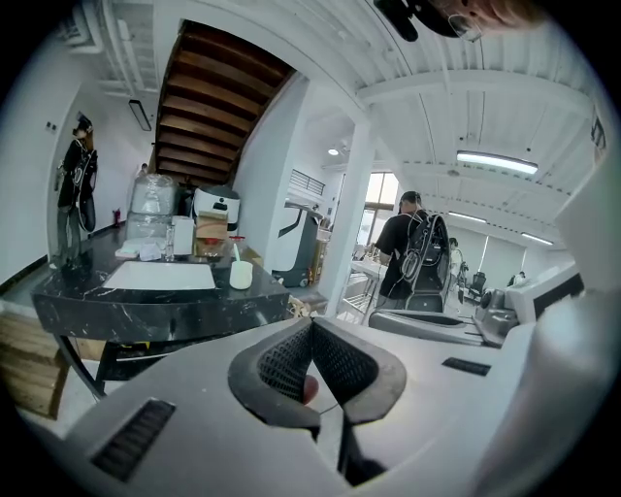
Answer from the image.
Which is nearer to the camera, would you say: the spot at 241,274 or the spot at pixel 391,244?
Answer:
The spot at 241,274
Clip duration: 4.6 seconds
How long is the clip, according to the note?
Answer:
4.6 seconds
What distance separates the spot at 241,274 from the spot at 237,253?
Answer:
0.10 meters
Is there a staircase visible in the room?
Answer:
Yes, there is
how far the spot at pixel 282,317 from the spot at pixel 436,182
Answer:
4.43 meters
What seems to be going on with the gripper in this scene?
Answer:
Being moved near a table, possibly to handle items
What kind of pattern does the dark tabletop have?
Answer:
White marble-like veins
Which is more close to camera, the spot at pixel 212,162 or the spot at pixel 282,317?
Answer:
The spot at pixel 282,317
